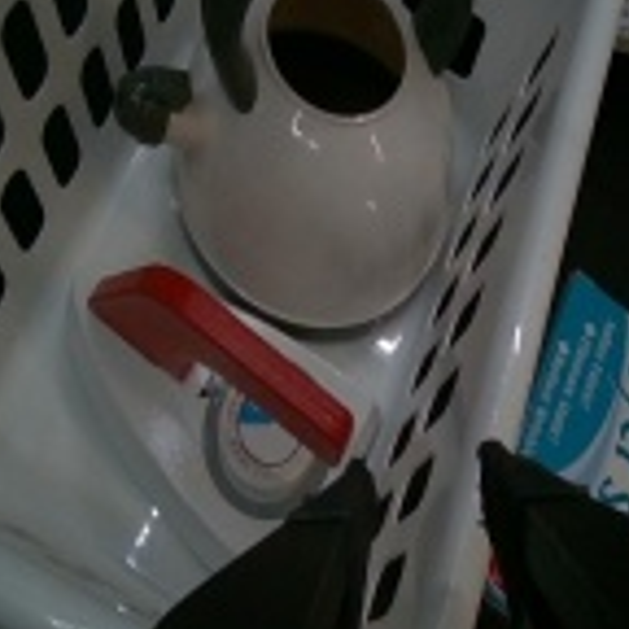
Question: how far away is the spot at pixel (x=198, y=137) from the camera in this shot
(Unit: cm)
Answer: About 25.3cm

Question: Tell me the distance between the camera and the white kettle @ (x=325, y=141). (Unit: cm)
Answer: About 24.5cm

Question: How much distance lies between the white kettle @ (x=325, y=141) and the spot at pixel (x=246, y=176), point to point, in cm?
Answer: About 3.0cm

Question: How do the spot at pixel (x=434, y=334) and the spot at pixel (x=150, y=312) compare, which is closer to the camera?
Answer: The spot at pixel (x=150, y=312)

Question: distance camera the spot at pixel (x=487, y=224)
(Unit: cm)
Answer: About 24.2cm

